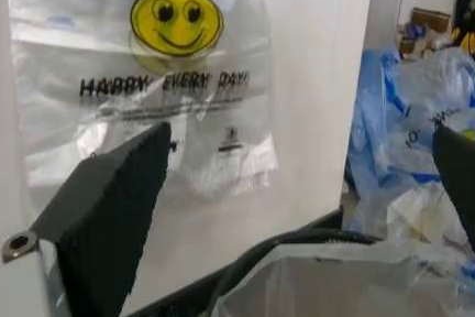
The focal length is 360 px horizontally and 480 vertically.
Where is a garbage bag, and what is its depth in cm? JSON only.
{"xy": [141, 37], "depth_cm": 38.9}
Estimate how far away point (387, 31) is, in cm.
305.8
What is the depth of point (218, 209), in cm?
59.5
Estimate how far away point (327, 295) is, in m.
0.227
